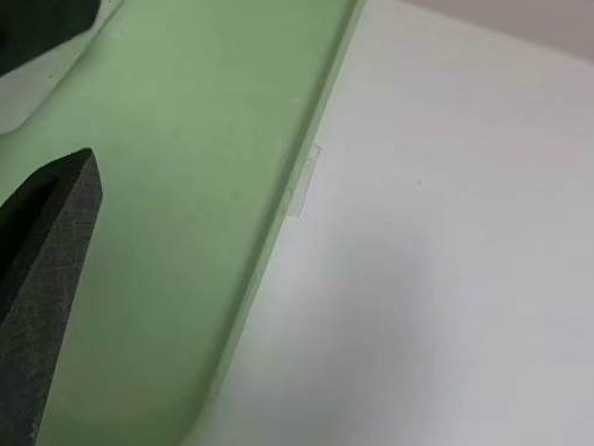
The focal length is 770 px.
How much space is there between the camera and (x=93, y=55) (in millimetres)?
289

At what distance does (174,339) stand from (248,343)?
2.3 cm

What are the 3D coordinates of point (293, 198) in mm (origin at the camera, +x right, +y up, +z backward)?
(-1, 9, -272)

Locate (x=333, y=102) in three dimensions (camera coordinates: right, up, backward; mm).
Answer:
(14, 46, -294)

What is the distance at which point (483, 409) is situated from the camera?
24.5cm

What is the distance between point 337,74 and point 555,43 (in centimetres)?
9.9

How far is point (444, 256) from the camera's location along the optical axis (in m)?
0.268

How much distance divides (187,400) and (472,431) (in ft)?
0.293

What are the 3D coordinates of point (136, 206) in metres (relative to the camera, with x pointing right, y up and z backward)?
(-0.054, 0.006, -0.263)

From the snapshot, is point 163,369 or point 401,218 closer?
point 163,369

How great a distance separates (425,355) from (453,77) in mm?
117

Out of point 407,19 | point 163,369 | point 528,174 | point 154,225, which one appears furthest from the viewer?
point 407,19

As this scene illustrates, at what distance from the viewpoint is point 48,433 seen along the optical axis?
22.8 cm

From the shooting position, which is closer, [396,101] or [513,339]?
[513,339]

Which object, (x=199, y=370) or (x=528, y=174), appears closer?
(x=199, y=370)

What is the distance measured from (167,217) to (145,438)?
7.3 cm

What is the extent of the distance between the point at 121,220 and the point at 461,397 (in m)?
0.126

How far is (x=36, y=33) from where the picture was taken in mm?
209

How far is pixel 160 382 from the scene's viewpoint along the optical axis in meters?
0.238

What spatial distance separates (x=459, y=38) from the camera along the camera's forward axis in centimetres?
31.5

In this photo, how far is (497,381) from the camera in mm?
250

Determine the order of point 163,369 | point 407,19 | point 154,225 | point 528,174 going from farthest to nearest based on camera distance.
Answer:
point 407,19
point 528,174
point 154,225
point 163,369

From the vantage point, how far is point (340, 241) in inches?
10.51
